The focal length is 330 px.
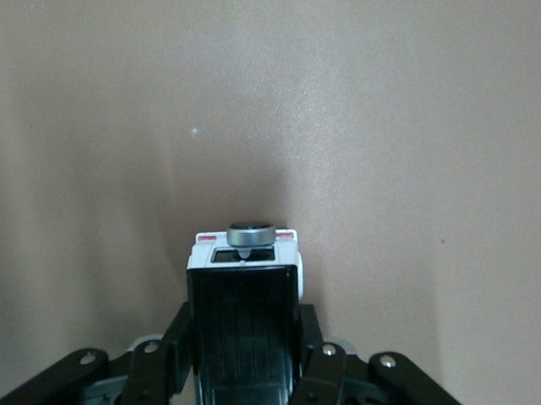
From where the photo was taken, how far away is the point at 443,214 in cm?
17.6

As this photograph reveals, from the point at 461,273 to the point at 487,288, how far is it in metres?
0.02

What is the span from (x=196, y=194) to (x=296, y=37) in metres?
0.09

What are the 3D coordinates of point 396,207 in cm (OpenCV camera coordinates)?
(6.6, 0.2, 17.4)

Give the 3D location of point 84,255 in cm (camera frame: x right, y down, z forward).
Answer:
(-9.6, 2.6, 16.6)

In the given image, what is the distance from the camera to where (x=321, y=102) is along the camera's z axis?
6.50 inches

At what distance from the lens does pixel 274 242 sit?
0.15 m

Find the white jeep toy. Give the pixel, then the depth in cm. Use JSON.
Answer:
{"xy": [244, 278], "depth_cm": 13.0}

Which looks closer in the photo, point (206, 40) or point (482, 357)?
point (206, 40)

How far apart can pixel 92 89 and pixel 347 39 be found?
128 mm

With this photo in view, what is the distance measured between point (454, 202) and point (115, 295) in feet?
0.61

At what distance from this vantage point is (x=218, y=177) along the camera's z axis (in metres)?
0.17

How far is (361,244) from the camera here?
17.5cm

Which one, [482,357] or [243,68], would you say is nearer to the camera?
[243,68]

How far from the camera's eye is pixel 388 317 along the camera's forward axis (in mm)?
181

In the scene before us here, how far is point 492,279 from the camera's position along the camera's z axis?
0.18 meters

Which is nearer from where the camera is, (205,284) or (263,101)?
(205,284)

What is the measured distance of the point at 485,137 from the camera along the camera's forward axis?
0.17m
